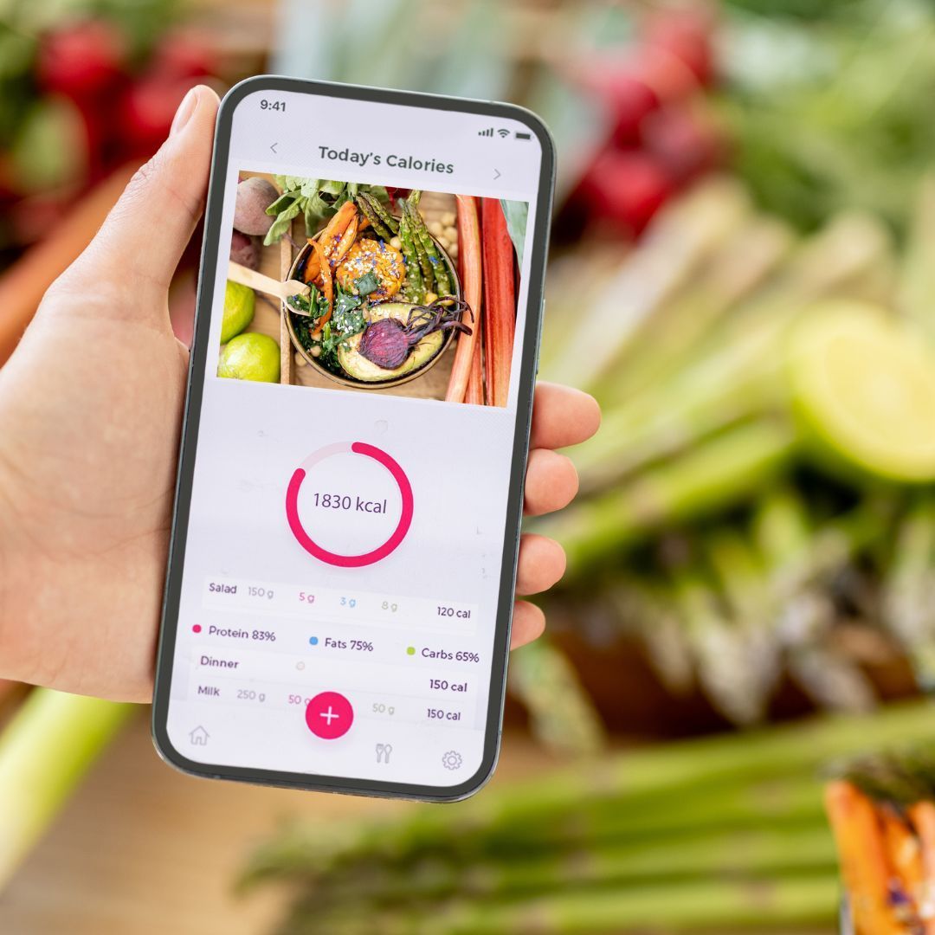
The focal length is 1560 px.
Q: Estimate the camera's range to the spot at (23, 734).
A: Looks like 41.8 cm.
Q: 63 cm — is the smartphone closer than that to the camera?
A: Yes.
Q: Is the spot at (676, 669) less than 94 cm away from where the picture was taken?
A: Yes.
